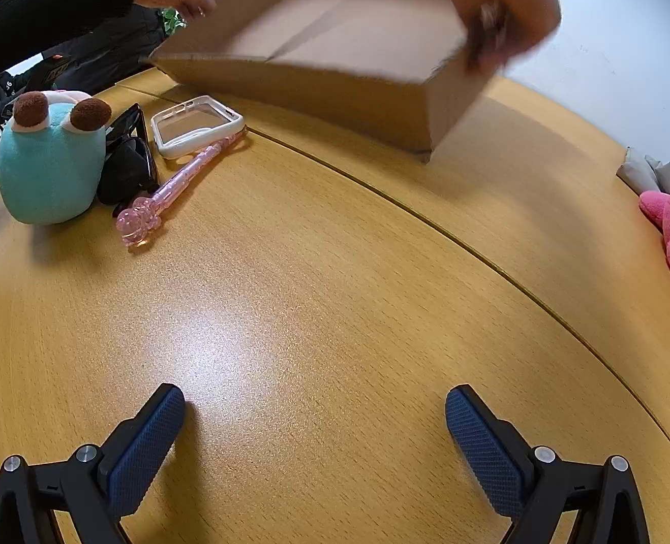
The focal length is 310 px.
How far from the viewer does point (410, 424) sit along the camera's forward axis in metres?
0.107

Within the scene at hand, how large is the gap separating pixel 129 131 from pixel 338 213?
19.5 centimetres

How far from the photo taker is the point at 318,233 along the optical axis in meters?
0.172

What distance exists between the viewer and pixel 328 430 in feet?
0.344

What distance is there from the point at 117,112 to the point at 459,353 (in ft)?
1.790

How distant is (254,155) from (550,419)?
25.8cm

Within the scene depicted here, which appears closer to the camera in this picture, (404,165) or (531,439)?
(531,439)

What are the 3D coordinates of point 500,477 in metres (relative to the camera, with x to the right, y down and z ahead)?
(0.047, 0.055, 0.063)

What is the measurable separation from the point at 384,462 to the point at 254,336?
0.246ft

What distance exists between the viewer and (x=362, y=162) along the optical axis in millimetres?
225

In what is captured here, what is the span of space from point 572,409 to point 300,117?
0.315 m

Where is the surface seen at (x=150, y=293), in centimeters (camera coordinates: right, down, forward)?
(-9.5, 1.0, 14.1)

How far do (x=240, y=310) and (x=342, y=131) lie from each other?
0.646ft

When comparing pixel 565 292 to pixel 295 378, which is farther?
pixel 565 292

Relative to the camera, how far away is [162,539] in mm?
69

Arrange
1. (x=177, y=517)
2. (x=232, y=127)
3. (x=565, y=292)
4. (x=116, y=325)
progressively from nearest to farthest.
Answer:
(x=177, y=517) < (x=116, y=325) < (x=565, y=292) < (x=232, y=127)

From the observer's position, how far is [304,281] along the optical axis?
15.0 centimetres

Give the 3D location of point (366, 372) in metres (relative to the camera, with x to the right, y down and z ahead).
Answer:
(0.013, 0.040, 0.121)

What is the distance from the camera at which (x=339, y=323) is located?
0.136m

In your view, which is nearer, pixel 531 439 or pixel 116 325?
pixel 531 439

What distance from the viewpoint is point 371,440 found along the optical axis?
4.06 inches

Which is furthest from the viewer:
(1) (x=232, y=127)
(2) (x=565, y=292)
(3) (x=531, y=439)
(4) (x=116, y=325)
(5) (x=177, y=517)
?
(1) (x=232, y=127)

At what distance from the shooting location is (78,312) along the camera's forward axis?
129mm
